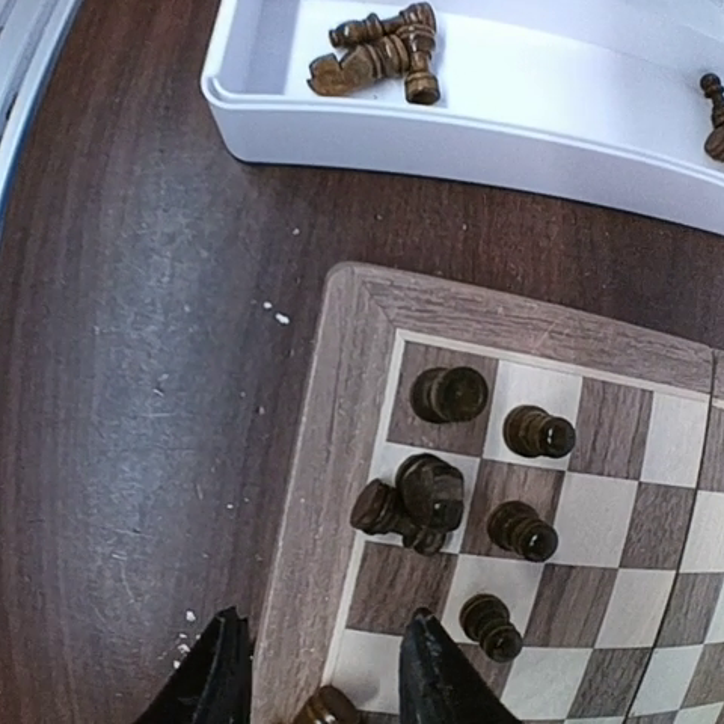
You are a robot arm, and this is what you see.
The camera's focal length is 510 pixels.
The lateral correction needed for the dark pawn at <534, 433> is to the right.
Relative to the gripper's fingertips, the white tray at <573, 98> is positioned 107mm to the right, 116mm up and 146mm forward.
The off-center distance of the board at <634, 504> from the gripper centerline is 105mm to the right.
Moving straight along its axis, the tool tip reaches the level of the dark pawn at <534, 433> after 47mm.
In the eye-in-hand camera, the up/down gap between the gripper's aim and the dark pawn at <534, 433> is 17mm up.
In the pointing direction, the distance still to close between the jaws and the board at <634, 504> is 51mm.
